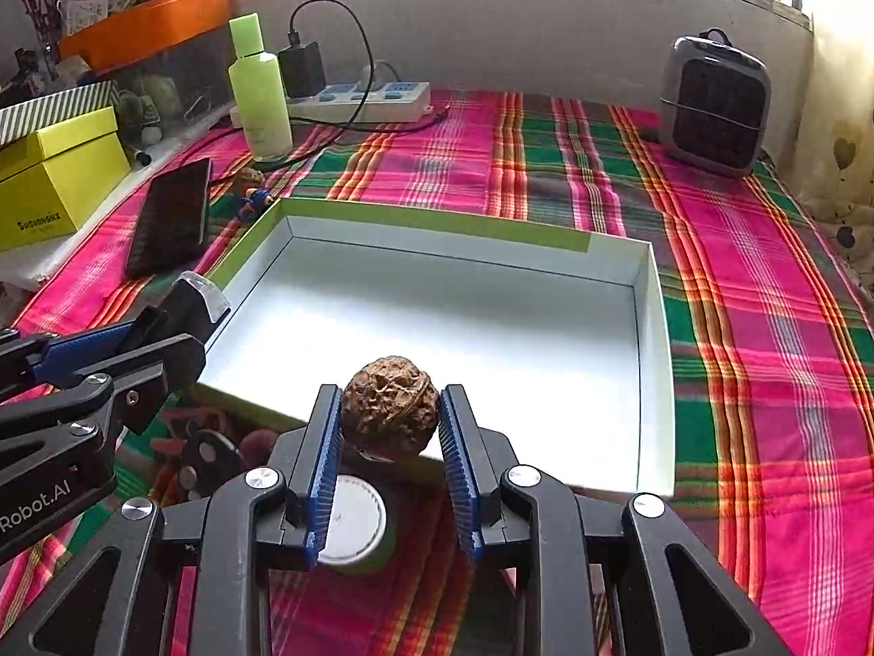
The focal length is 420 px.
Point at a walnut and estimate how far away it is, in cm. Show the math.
Location: (391, 402)
Endpoints: (388, 458), (391, 356)
Span in pixels = sqrt((391 - 388)^2 + (458 - 356)^2) = 102 px
Physical span ≈ 2.8 cm
Distance from the camera = focal length * physical span / span in pixels = 420 * 2.8 / 102 = 11.5 cm
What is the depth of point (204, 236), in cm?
31.0
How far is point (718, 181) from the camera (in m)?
0.310
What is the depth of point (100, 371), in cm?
10.6
